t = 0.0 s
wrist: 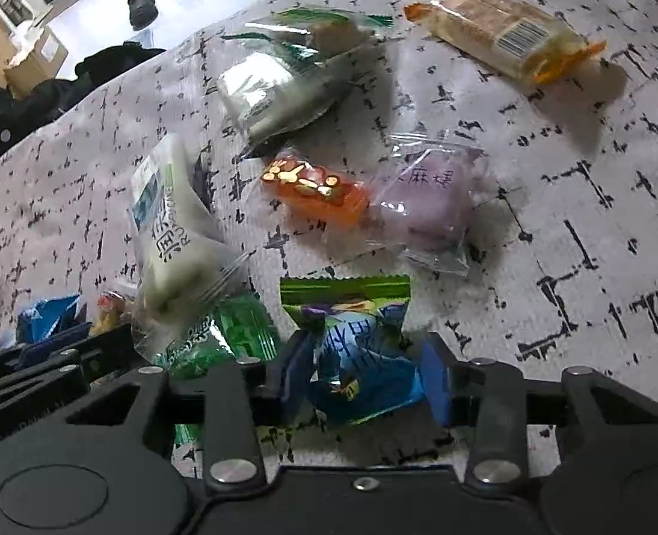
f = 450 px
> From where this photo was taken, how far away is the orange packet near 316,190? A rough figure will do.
190 millimetres
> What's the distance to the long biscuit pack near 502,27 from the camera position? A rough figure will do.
184 millimetres
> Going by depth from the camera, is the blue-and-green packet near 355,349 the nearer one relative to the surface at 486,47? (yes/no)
yes
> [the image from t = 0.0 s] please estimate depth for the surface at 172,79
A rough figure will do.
308 millimetres
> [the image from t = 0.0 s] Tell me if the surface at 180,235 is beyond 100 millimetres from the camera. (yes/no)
yes
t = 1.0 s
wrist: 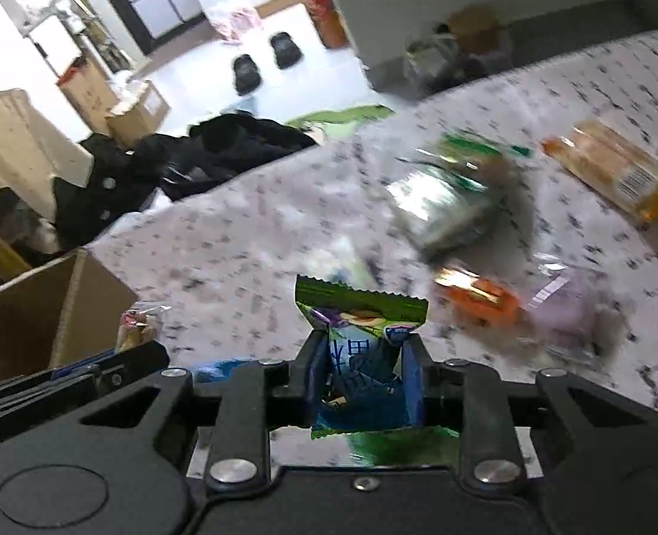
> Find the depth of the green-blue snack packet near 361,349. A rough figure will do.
129 millimetres
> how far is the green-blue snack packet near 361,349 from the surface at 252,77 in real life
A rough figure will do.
1725 millimetres
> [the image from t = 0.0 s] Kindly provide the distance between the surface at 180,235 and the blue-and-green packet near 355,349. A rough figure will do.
96 millimetres
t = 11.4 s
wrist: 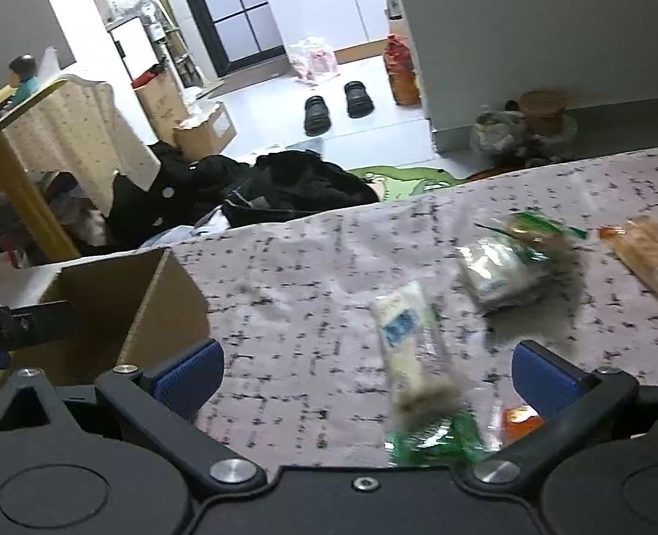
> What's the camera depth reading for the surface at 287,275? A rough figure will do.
455 millimetres
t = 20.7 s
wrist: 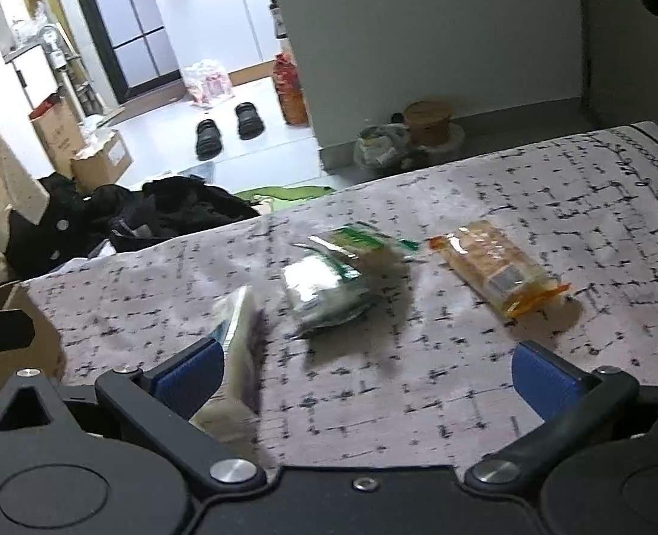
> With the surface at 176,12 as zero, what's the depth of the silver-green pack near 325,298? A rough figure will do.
-1776 millimetres
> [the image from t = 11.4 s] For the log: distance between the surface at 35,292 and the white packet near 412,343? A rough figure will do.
631 millimetres
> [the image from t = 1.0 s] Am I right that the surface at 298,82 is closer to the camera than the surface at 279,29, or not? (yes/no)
yes
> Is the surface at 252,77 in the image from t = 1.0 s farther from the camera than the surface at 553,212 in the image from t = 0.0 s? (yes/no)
yes
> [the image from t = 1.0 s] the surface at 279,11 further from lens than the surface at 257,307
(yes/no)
yes
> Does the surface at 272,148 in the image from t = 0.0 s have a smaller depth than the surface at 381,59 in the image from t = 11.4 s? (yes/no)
yes
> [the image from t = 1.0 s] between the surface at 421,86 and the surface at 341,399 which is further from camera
the surface at 421,86
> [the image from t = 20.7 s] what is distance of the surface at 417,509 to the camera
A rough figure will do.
52 millimetres
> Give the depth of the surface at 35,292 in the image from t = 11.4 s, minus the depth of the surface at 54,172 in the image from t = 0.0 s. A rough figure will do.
302 millimetres
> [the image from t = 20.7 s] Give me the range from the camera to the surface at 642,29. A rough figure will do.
826 millimetres
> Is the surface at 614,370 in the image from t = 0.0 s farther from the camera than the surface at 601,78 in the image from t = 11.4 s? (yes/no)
no
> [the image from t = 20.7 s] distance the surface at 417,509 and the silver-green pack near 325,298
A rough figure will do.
272 millimetres
